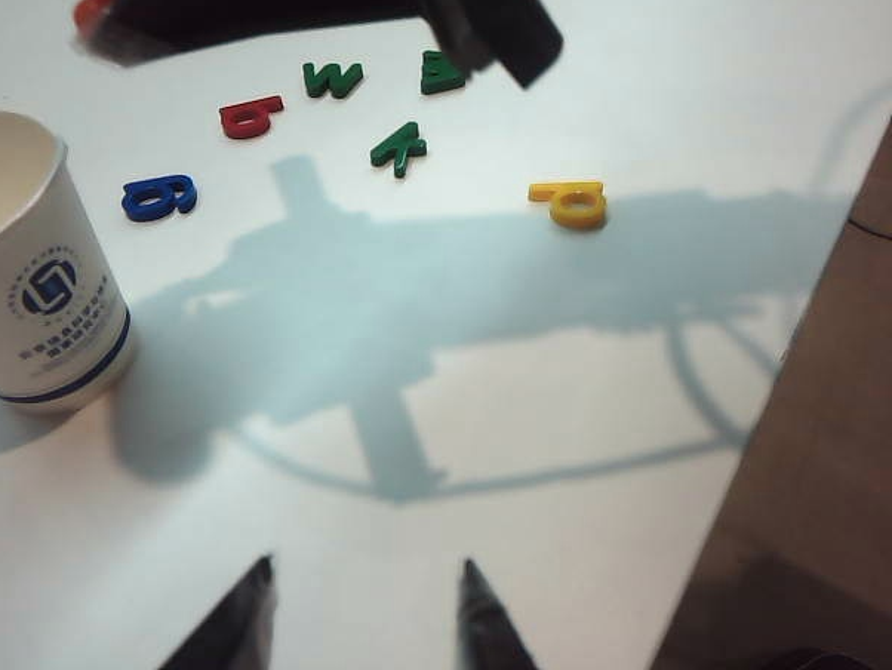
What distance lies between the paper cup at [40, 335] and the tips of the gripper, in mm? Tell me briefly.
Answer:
Right now, the paper cup at [40, 335] is 160 mm from the gripper tips.
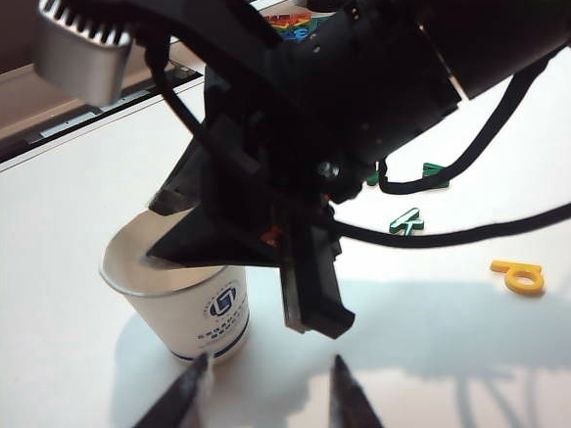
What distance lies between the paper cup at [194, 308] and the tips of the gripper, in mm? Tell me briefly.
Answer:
Right now, the paper cup at [194, 308] is 141 mm from the gripper tips.
